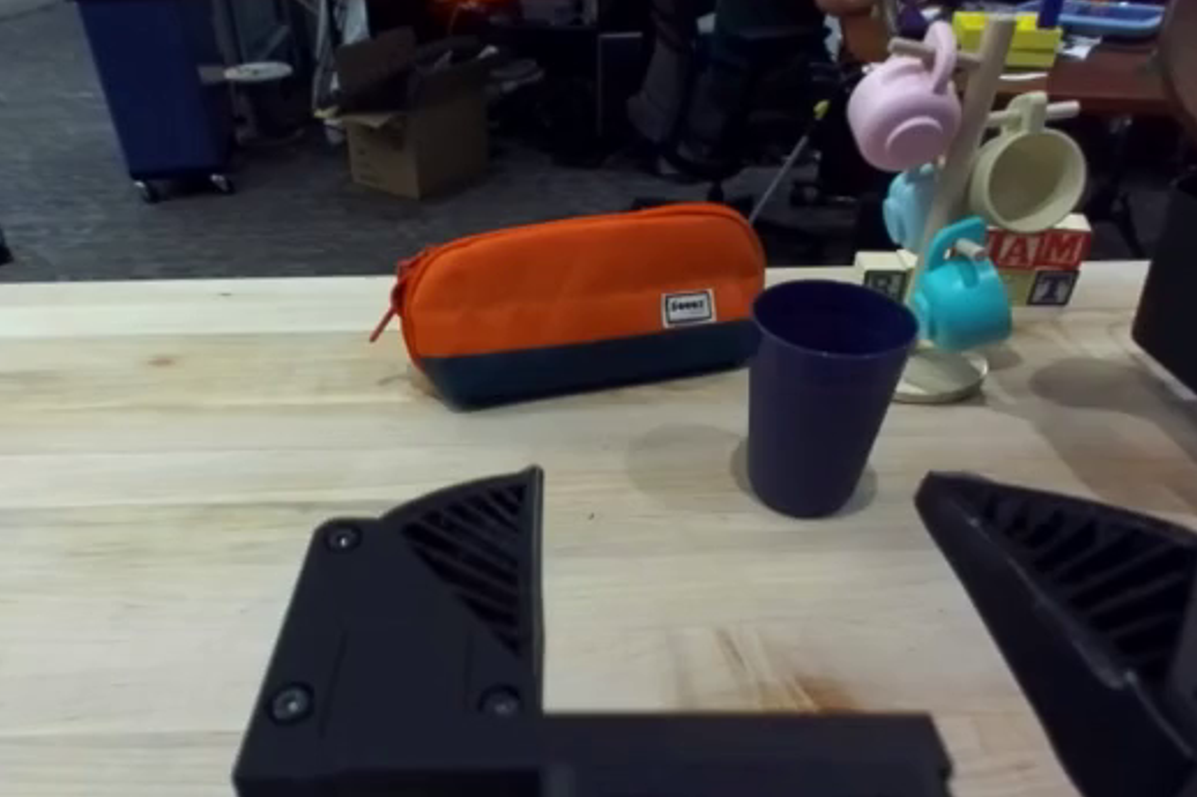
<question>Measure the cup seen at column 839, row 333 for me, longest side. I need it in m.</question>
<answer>0.117 m</answer>
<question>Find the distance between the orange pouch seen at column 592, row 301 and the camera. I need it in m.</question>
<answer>0.504 m</answer>
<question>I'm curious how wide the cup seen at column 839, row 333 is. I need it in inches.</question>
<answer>2.4 in</answer>
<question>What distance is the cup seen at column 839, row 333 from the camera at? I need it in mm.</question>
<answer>428 mm</answer>
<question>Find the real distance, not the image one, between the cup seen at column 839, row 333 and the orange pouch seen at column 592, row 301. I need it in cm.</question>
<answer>14.6 cm</answer>
